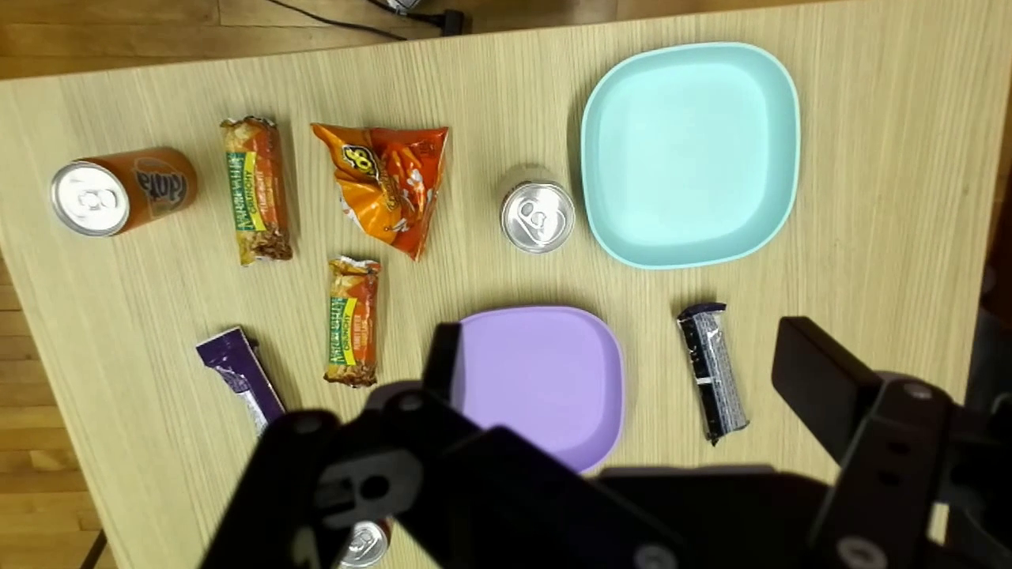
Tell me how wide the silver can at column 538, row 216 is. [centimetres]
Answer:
5.4 centimetres.
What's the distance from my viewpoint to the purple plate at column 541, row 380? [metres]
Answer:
0.577 metres.
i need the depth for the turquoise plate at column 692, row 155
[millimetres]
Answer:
519 millimetres.
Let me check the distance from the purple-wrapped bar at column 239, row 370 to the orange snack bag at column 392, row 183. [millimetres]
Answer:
233 millimetres.
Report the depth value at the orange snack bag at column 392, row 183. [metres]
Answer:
0.458 metres.
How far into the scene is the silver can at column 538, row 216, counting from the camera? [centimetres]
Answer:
42.2 centimetres.
